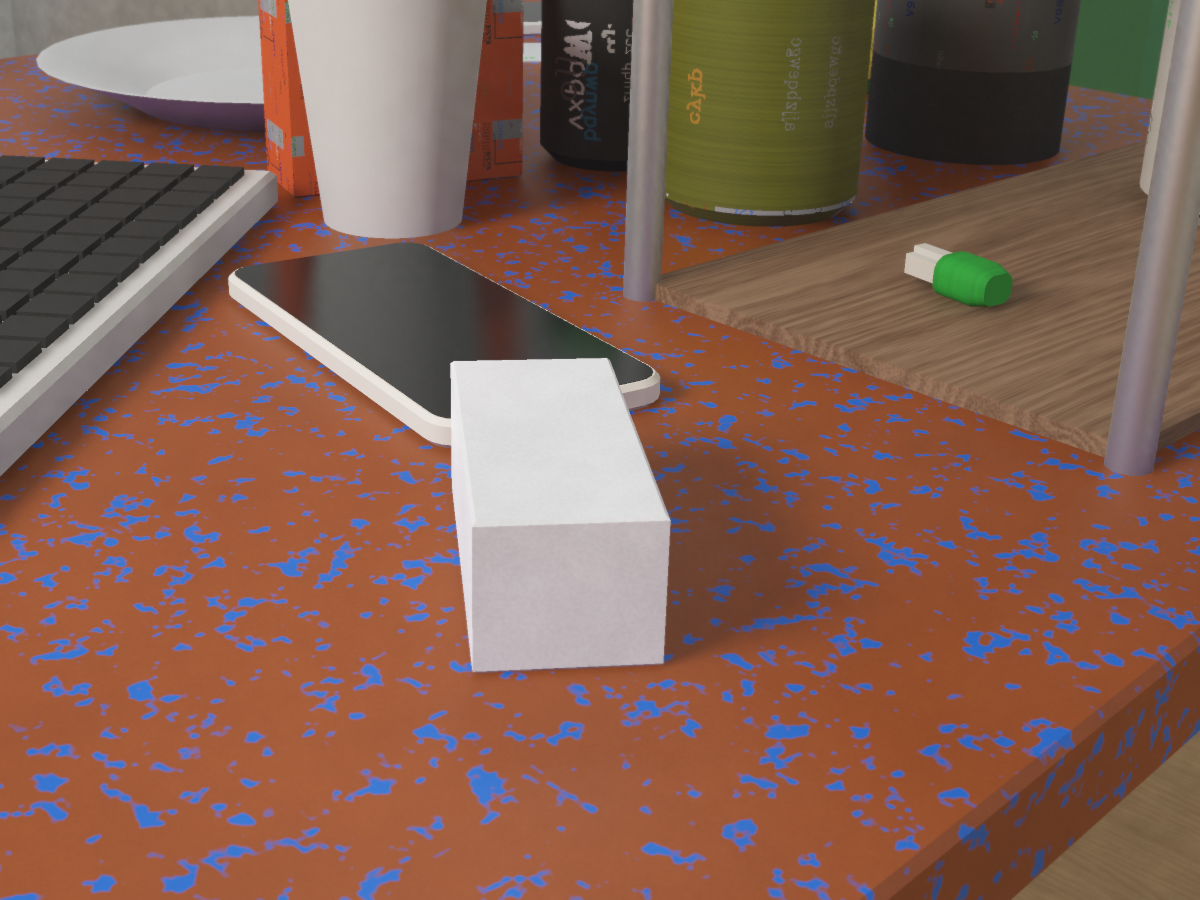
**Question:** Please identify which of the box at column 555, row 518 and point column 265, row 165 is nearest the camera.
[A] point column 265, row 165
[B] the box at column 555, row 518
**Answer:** [B] the box at column 555, row 518

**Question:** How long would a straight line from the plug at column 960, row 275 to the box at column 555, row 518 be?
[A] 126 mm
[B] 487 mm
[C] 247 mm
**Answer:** [C] 247 mm

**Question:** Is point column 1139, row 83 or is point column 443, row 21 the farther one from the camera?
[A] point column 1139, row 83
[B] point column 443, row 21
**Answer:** [A] point column 1139, row 83

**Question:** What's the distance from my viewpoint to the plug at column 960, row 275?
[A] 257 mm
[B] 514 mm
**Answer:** [B] 514 mm

